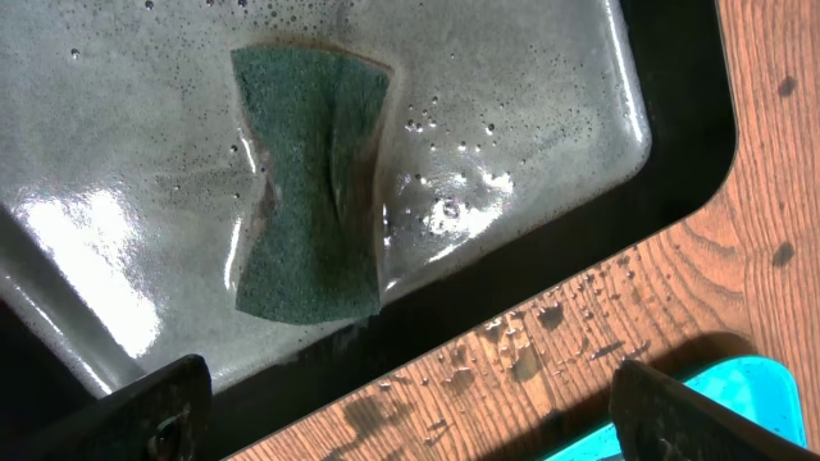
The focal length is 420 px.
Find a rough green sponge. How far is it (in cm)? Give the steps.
Pixel: (311, 90)
Edge pixels: (310, 49), (310, 323)
Size in pixels = 323 - 49 = 274 px
Physical size ≈ 8.9 cm
Depth = focal length * physical size / size in pixels = 420 * 8.9 / 274 = 13.6 cm
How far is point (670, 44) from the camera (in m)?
0.151
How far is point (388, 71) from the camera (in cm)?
15.4
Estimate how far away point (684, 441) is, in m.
0.070
